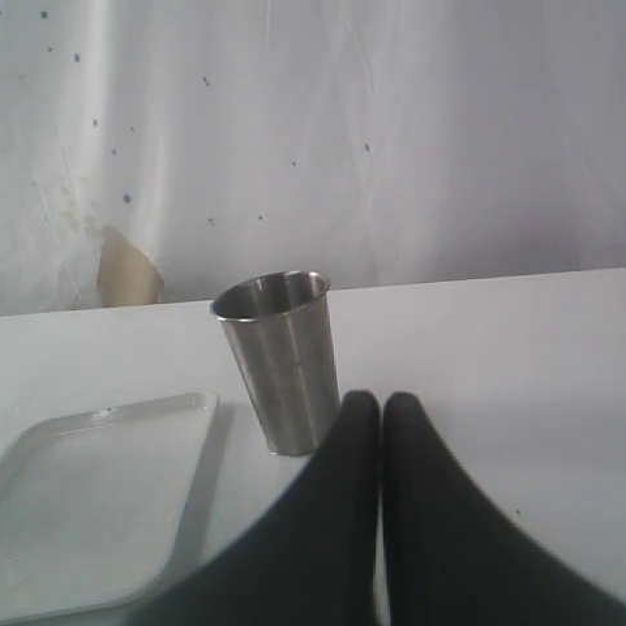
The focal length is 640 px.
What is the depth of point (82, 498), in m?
0.426
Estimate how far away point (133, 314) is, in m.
0.786
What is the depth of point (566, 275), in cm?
64.6
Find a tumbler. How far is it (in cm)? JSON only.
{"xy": [282, 359], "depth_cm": 40.0}
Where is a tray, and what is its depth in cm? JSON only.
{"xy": [85, 509], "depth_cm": 41.4}
